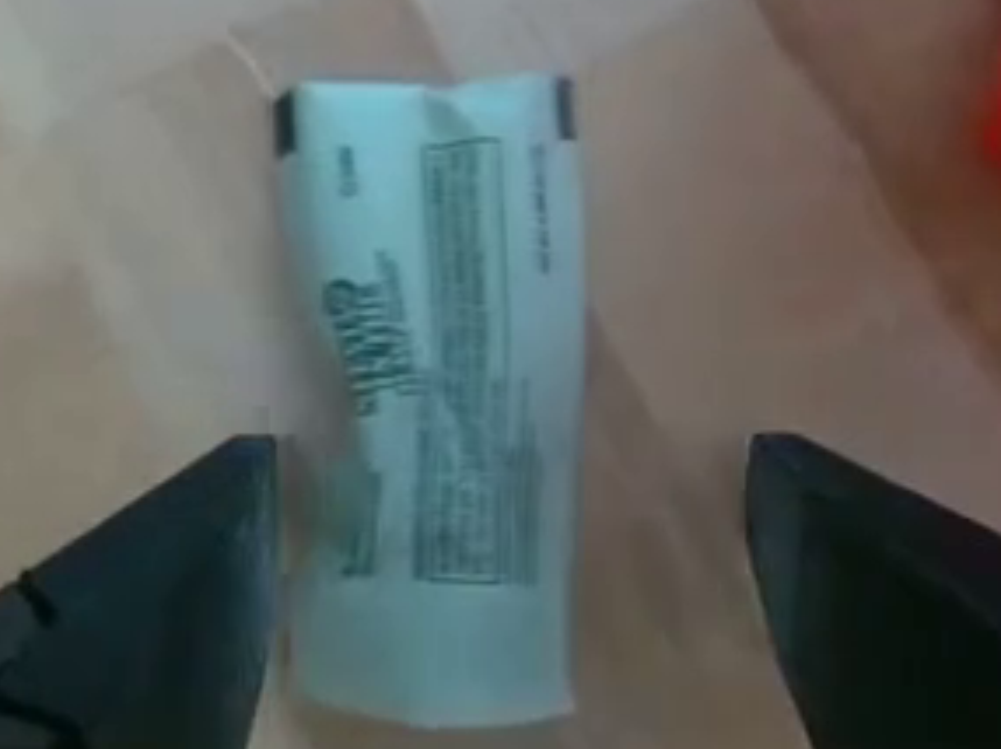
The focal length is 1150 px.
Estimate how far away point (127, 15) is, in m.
0.117
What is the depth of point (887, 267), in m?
0.112
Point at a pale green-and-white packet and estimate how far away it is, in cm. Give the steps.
Position in the image: (432, 204)
Edges: (428, 87), (445, 724)
Apparent span = √((445 - 428)² + (724 - 87)²) = 637 px
Real span ≈ 6.0 cm
Distance = focal length × real span / apparent span = 1150 × 6.0 / 637 = 10.8 cm
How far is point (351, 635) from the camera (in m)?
0.104
